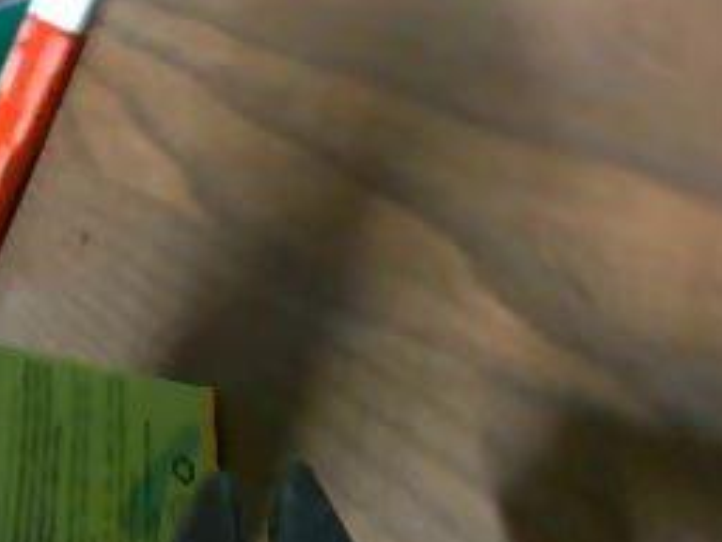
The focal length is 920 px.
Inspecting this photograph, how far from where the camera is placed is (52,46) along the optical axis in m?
0.266

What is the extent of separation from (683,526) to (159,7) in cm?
18.2

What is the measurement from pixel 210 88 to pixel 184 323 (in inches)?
2.08

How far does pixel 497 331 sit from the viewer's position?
116 millimetres

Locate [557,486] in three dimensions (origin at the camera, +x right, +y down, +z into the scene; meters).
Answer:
(0.021, 0.023, 0.104)

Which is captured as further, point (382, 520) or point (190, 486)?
point (190, 486)

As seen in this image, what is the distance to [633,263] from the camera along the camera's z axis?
10.4 cm

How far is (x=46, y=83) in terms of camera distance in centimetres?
26.4

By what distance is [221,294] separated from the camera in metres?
0.168

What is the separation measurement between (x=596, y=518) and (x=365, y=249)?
0.054 meters

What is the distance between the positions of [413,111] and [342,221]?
2.0cm

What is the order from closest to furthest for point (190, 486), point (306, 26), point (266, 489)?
1. point (266, 489)
2. point (190, 486)
3. point (306, 26)

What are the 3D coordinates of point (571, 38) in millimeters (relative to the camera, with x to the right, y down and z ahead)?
(26, -30, 119)

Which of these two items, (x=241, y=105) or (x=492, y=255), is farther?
(x=241, y=105)

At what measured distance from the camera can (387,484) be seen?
0.406ft

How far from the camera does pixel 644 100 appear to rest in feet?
0.356

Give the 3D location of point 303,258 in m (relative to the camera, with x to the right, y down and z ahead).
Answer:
(-0.010, -0.002, 0.151)

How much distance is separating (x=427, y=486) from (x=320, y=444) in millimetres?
23

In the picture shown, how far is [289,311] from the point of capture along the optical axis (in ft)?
0.495

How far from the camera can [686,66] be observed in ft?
0.345

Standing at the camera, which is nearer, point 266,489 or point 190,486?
point 266,489

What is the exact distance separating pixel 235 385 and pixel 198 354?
0.015 m

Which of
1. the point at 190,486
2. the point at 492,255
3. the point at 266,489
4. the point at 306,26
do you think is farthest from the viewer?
the point at 306,26
